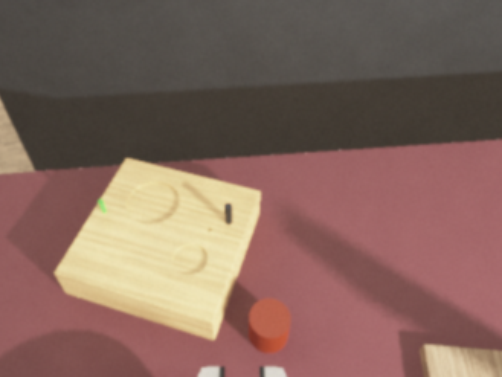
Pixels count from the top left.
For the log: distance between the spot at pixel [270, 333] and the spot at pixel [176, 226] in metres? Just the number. 0.12
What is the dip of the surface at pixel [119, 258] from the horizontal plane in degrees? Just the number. 0
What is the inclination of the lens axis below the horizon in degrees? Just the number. 51
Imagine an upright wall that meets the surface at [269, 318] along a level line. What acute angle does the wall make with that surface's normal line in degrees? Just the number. 0
